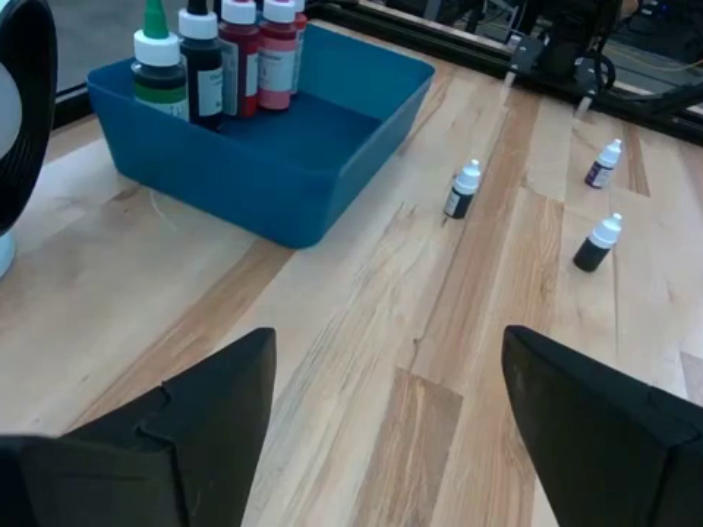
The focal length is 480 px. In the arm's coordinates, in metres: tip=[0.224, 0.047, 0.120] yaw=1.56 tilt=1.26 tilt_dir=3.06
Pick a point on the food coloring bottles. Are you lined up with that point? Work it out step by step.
Food coloring bottles: pixel (218, 54)
Spot straight below the gripper: below the picture
Gap right in the picture ~ -0.104 m
Gap up in the picture ~ 0.305 m
Picture right, in the arm's axes = (cos(yaw), sin(yaw)) = (cos(1.56), sin(1.56)) = (0.011, 1.000)
Picture up, in the arm's axes = (-sin(yaw), cos(yaw)) = (-1.000, 0.011)
Move = gap right * picture right + gap up * picture up = -0.104 * (0.011, 1.000) + 0.305 * (-1.000, 0.011) = (-0.306, -0.101) m
New position = tip + move = (0.224, 0.047) + (-0.306, -0.101) = (-0.082, -0.054) m
Distance to move = sqrt((-0.306)**2 + (-0.101)**2) = 0.322 m
Lined up (within 0.02 m)? 0.322 >= 0.02, so no
